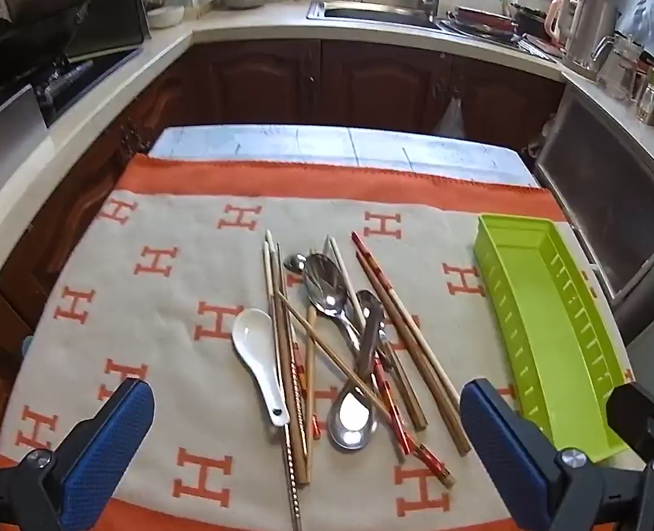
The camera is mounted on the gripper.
The distance between the lens and the point at (343, 236) is 41.0 centimeters.
The distance between the lens and the point at (284, 186) is 46.3 centimeters.
The distance between the lens and the point at (529, 99) is 88.5 centimeters.
The distance between the lens and the point at (452, 105) is 91.4 centimeters.
The distance between the lens and the point at (105, 227) is 39.2 centimeters.
